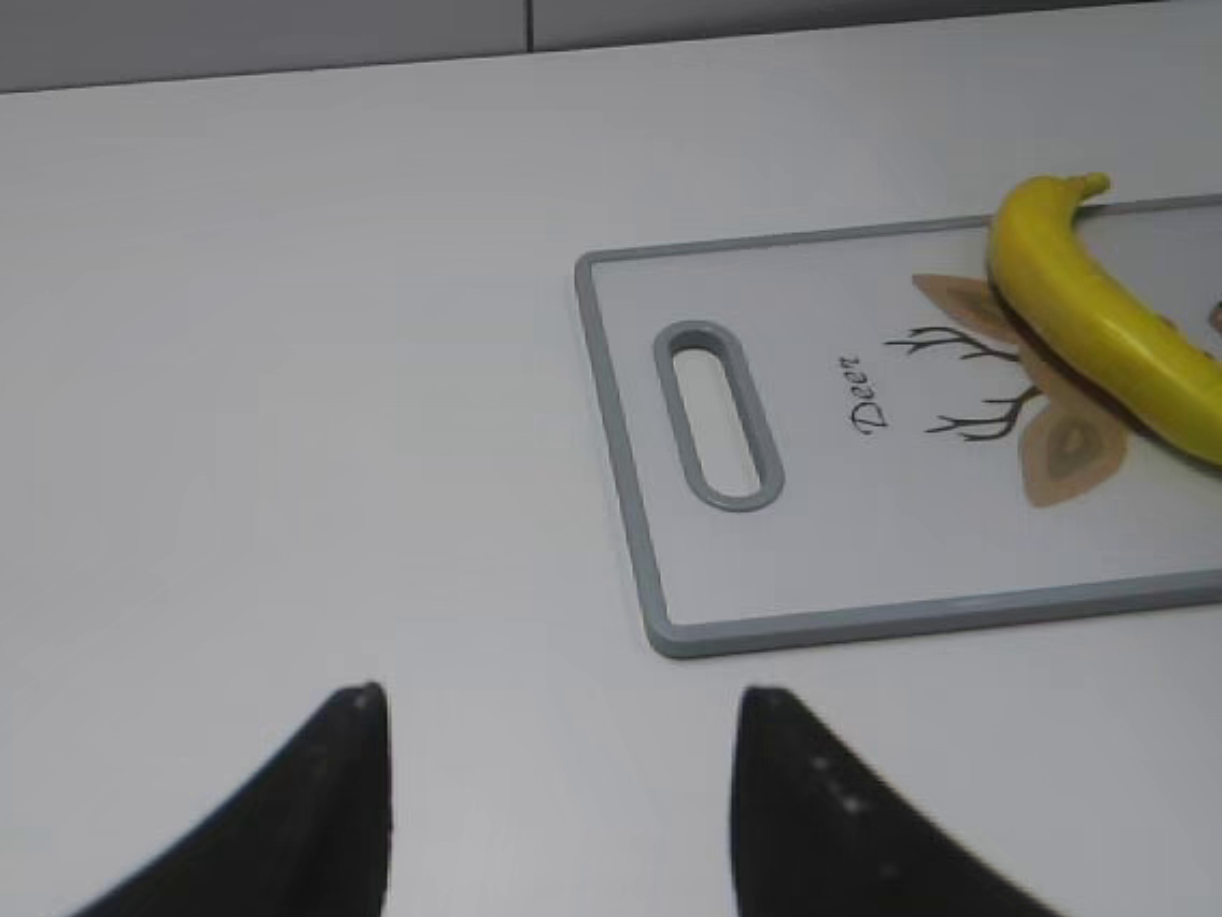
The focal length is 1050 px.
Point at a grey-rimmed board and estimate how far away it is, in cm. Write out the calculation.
Location: (947, 489)
Opposite edges: (609, 458), (1108, 407)
Apparent span = sqrt((1108 - 609)^2 + (458 - 407)^2) = 502 px
Actual span ≈ 21.2 cm
Distance from the camera = focal length * actual span / apparent span = 1050 * 21.2 / 502 = 44.3 cm
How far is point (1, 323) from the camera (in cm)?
50.5
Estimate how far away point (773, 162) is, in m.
0.577
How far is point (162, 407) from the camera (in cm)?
46.8
